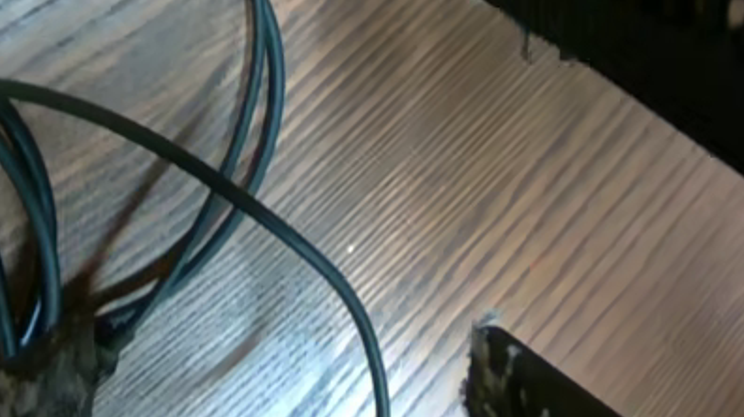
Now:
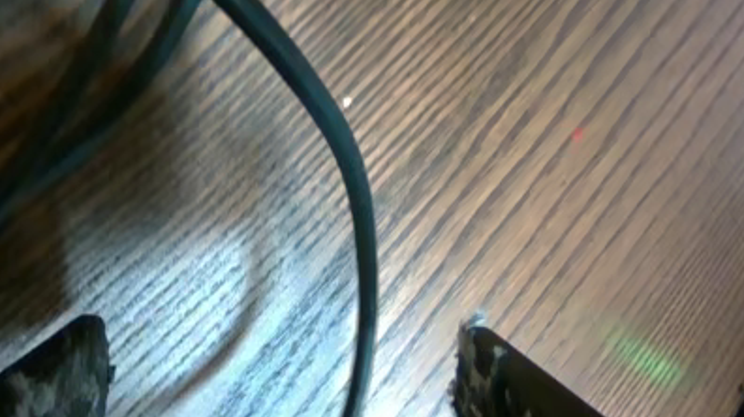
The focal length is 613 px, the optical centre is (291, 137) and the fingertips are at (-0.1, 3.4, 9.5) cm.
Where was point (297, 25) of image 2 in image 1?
[315, 203]
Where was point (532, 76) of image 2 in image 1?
[493, 225]
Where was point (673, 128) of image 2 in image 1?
[626, 259]
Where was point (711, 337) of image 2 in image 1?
out of view
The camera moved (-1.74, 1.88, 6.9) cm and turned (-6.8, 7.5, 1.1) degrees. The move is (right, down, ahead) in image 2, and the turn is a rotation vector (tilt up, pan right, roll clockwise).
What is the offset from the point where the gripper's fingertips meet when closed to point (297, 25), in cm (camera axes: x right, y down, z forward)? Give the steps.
In image 1: (315, 203)
Lens distortion: small
Without the rotation = (315, 203) rotated by (6.8, -7.5, -1.1) degrees = (235, 130)
Shift in y = 130 - 25 = 105 px
Pixels from centre = 130 - 137 = -7 px
Depth = (focal length * move down - pixels from centre * move ahead) / shift = (613 * 1.88 - (-7) * 6.9) / 105 = (1152.44 - (-48.3)) / 105 = 1200.74 / 105 = 11.4 cm
Right of the camera = (x - centre x) * depth / focal length = (297 - 291) * 11.4 / 613 = 0.1 cm
Down from the camera = (y - centre y) * depth / focal length = (25 - 137) * 11.4 / 613 = -2.1 cm
Offset = (right, down, depth) - fingertips = (0.1, -2.1, 11.4) - (-0.1, 3.4, 9.5) = (0.2, -5.5, 1.9) cm
Between the fingers? no
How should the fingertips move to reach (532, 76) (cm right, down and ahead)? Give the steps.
In image 1: (493, 225)
Lens distortion: small
Without the rotation = (493, 225) rotated by (6.8, -7.5, -1.1) degrees = (407, 147)
Shift in x = 407 - 532 = -125 px
Pixels from centre = 407 - 291 = 116 px
Depth = (focal length * move right - pixels from centre * move ahead) / shift = (613 * (-1.74) - 116 * 6.9) / (-125) = (-1066.62 - 800.4) / (-125) = -1867.02 / (-125) = 14.9 cm
Right of the camera = (x - centre x) * depth / focal length = (532 - 291) * 14.9 / 613 = 5.9 cm
Down from the camera = (y - centre y) * depth / focal length = (76 - 137) * 14.9 / 613 = -1.5 cm
Offset = (right, down, depth) - fingertips = (5.9, -1.5, 14.9) - (-0.1, 3.4, 9.5) = (6.0, -4.9, 5.4) cm
Between the fingers? no
